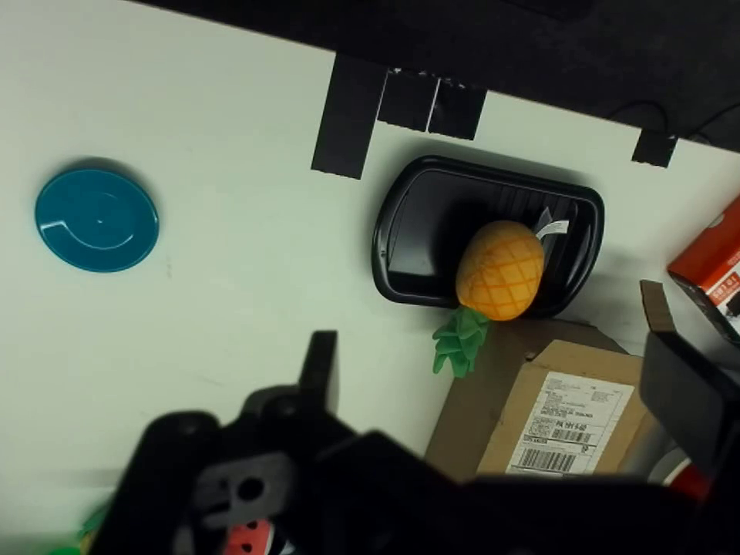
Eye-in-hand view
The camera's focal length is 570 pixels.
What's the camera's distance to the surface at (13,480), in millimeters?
595 millimeters
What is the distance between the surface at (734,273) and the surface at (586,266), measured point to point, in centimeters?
17.6 centimeters
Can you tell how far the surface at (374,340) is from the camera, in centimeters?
63.3 centimeters
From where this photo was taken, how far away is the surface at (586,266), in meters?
0.618 meters
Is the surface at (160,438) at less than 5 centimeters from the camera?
no
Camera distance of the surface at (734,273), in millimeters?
634 millimeters
